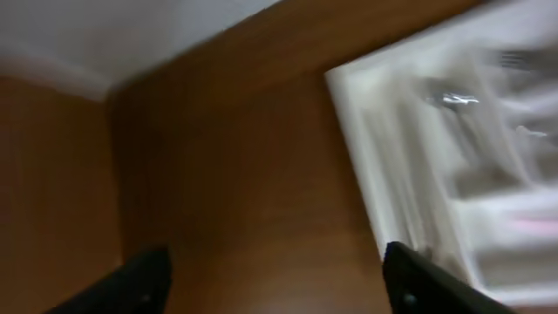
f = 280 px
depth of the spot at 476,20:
34.4 centimeters.
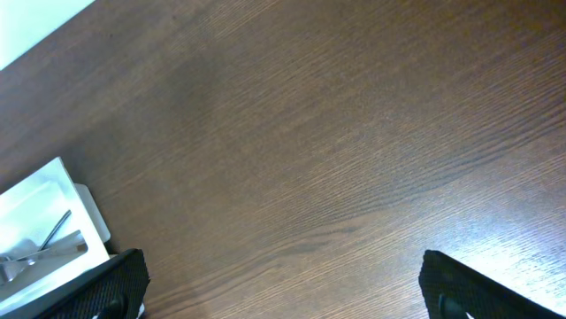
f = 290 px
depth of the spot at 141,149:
36.7 centimeters.
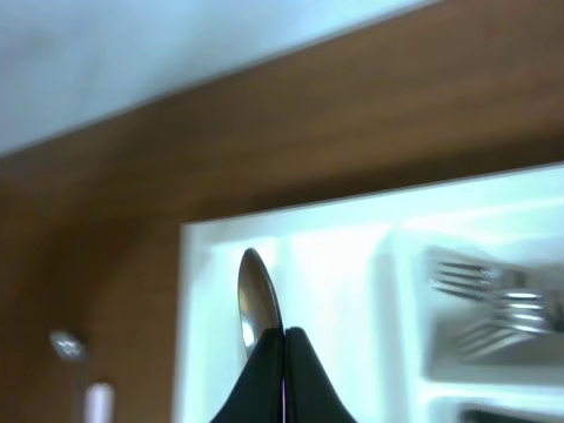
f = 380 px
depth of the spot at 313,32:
37.2 centimeters.
